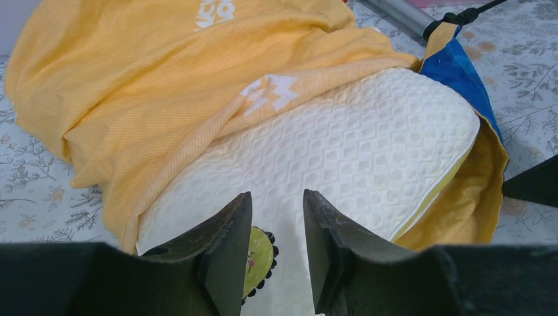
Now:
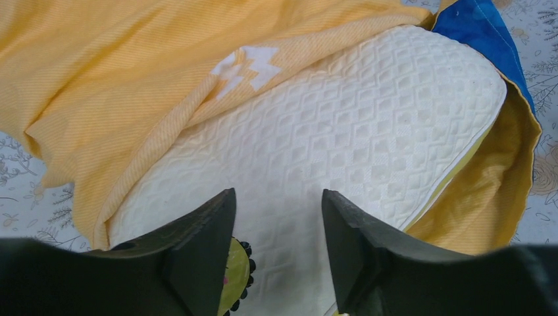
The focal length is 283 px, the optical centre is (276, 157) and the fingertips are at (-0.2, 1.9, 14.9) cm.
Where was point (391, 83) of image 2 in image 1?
[388, 111]
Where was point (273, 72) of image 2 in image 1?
[292, 97]
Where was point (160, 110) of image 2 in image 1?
[192, 122]
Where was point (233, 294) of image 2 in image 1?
[259, 275]
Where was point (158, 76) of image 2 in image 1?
[189, 94]
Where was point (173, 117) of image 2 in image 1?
[206, 128]
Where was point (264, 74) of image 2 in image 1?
[285, 98]
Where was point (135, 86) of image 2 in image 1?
[169, 102]
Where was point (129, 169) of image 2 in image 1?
[166, 169]
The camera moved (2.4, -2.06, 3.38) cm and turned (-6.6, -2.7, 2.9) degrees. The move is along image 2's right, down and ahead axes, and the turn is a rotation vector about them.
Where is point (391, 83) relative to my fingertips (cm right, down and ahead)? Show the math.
Match in image 1: (388, 111)
Lens distortion: small
With the camera's turn undone = (388, 111) rotated by (6.6, 2.7, -2.9) degrees = (404, 69)
Shift in y = 69 − 83 = -14 px
Pixels from centre = 69 − 157 = -88 px
Depth = (focal length × move down − pixels from centre × move ahead) / shift = (283 × (-2.06) − (-88) × 3.38) / (-14) = (-582.98 − (-297.44)) / (-14) = -285.54 / (-14) = 20.4 cm
Right of the camera = (x − centre x) × depth / focal length = (391 − 276) × 20.4 / 283 = 8.3 cm
Down from the camera = (y − centre y) × depth / focal length = (83 − 157) × 20.4 / 283 = -5.3 cm
Offset = (right, down, depth) − fingertips = (8.3, -5.3, 20.4) − (-0.2, 1.9, 14.9) = (8.5, -7.2, 5.5) cm
Between the fingers? no
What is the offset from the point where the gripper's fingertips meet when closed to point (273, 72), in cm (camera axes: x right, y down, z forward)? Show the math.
Match in image 1: (292, 97)
Lens distortion: small
With the camera's turn undone = (292, 97) rotated by (6.6, 2.7, -2.9) degrees = (302, 61)
Shift in x = 302 − 273 = 29 px
Pixels from centre = 302 − 276 = 26 px
Depth = (focal length × move right − pixels from centre × move ahead) / shift = (283 × 2.4 − 26 × 3.38) / 29 = (679.2 − 87.88) / 29 = 591.32 / 29 = 20.4 cm
Right of the camera = (x − centre x) × depth / focal length = (273 − 276) × 20.4 / 283 = -0.2 cm
Down from the camera = (y − centre y) × depth / focal length = (72 − 157) × 20.4 / 283 = -6.1 cm
Offset = (right, down, depth) − fingertips = (-0.2, -6.1, 20.4) − (-0.2, 1.9, 14.9) = (0.0, -8.0, 5.5) cm
Between the fingers? no
